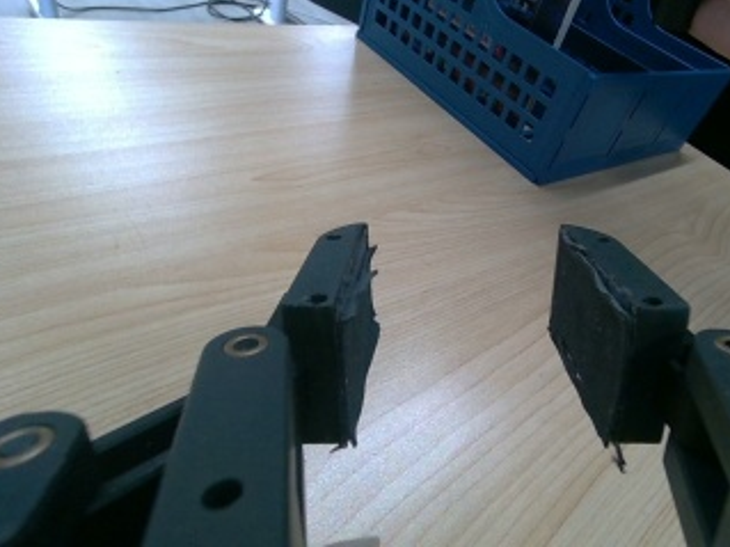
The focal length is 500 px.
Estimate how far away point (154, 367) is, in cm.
18.8
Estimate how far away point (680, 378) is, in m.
0.076
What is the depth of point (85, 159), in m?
0.257
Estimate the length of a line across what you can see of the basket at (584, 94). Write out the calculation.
Real size ≈ 28.2 cm
Edge pixels: (424, 90), (719, 90)
Size in pixels = 719 - 424 = 295 px
